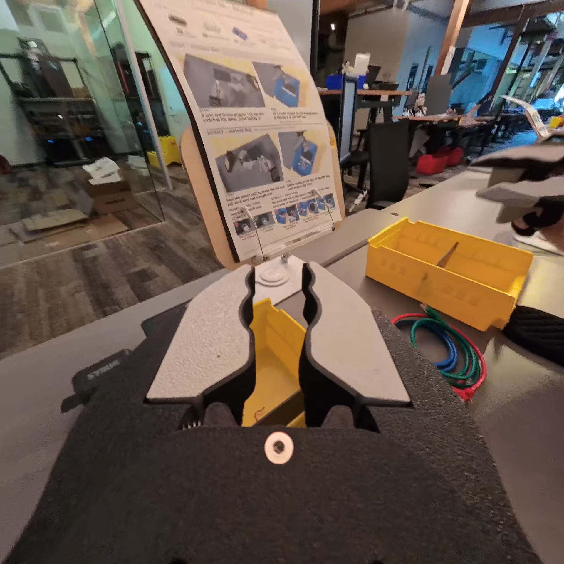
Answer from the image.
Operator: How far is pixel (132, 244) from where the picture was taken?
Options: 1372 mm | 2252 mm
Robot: 2252 mm
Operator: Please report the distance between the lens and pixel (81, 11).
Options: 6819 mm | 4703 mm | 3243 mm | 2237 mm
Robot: 3243 mm
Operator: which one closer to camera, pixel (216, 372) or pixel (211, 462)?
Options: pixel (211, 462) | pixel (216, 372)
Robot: pixel (211, 462)
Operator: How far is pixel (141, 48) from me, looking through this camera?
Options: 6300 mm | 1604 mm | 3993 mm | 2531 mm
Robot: 3993 mm
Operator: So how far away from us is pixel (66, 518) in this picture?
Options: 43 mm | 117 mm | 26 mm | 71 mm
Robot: 43 mm
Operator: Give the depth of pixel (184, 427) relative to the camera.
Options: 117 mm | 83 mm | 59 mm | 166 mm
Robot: 59 mm
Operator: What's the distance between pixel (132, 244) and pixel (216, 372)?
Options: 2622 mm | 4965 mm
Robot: 2622 mm
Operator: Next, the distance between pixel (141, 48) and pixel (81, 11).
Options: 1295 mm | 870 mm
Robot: 870 mm
